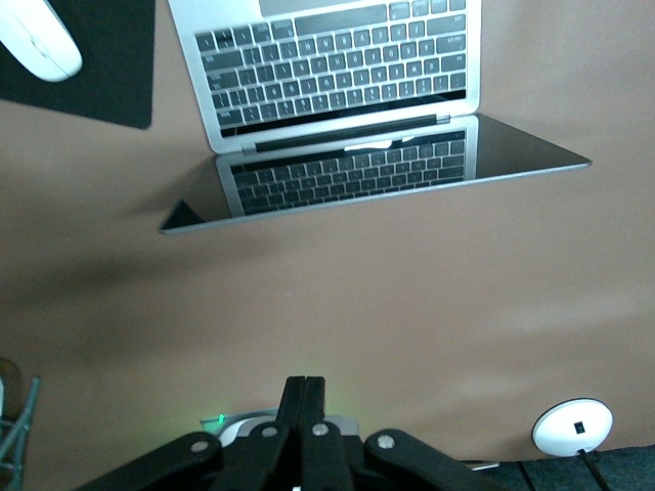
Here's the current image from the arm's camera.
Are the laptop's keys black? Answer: Yes, the keys are black.
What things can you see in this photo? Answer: Laptop, white mouse, dark mat, round white disc, tabletop, black gripper
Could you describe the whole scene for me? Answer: The camera looks down on a smooth, tan-coloured surface with an open silver laptop near the top, its keyboard reflected in its glossy screen. A white mouse rests on a dark mat in the upper left, and a round white object sits toward the lower right. Black mechanical parts reach in from the bottom edge.
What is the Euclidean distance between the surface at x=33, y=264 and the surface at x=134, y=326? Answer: The 3D distance between the surface at x=33, y=264 and the surface at x=134, y=326 comes to 0.143 meters.
